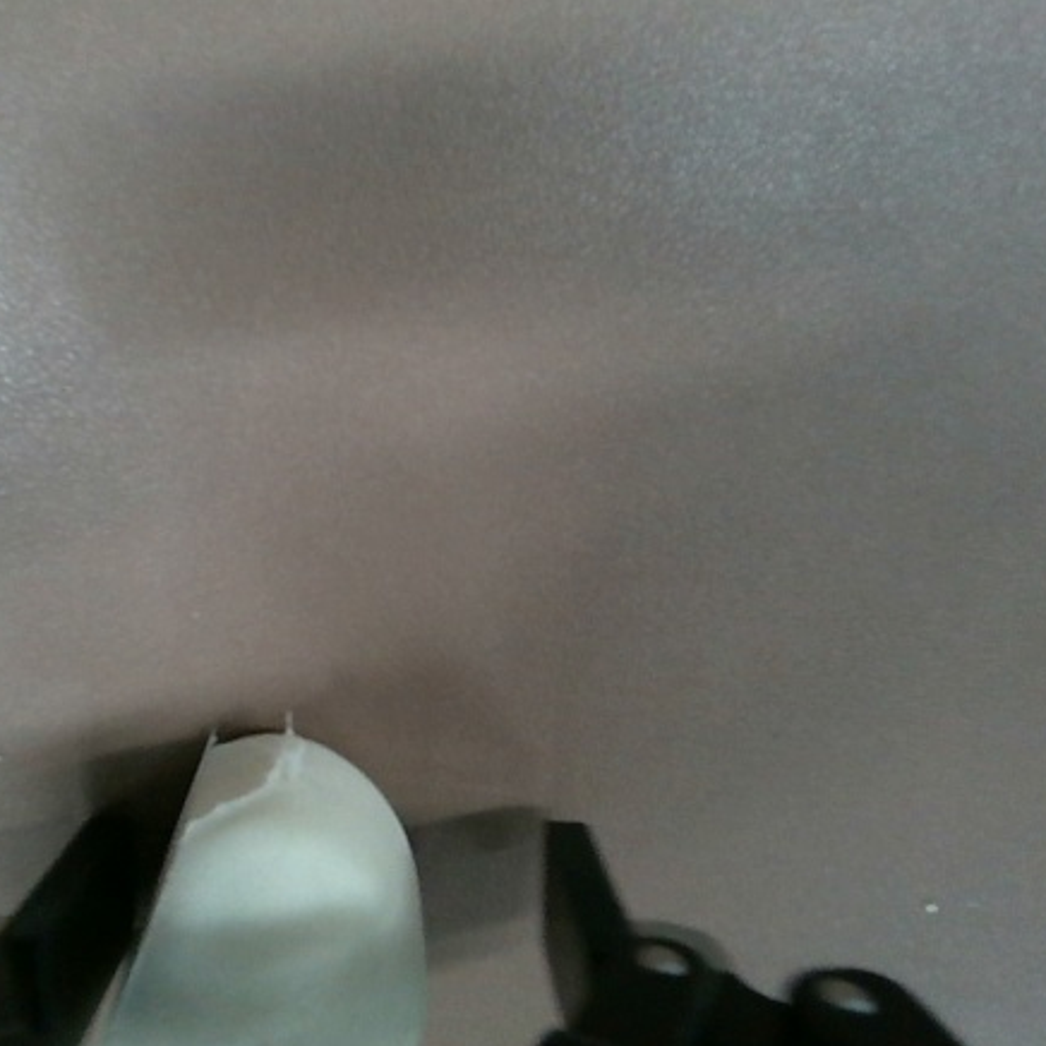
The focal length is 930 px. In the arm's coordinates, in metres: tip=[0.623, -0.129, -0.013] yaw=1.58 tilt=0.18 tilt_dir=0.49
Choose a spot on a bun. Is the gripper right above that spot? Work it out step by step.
Bun: at (296, 941)
Where the gripper would land: (337, 894)
Error right in the picture ≈ -0.005 m
Error up in the picture ≈ 0.025 m, ignoring height (the point only appears below the landing spot because of the viewpoint)
Picture right, in the arm's axes = (cos(yaw), sin(yaw)) = (cos(1.58), sin(1.58)) = (-0.009, 1.000)
Picture up, in the arm's axes = (-sin(yaw), cos(yaw)) = (-1.000, -0.009)
Move = error right × picture right + error up × picture up = -0.005 × (-0.009, 1.000) + 0.025 × (-1.000, -0.009) = (-0.025, -0.005) m
New position = tip + move = (0.623, -0.129) + (-0.025, -0.005) = (0.598, -0.134) m
Distance to move = √((-0.025)² + (-0.005)²) = 0.025 m
Lined up (within 0.02 m)? 0.025 ≥ 0.02, so no
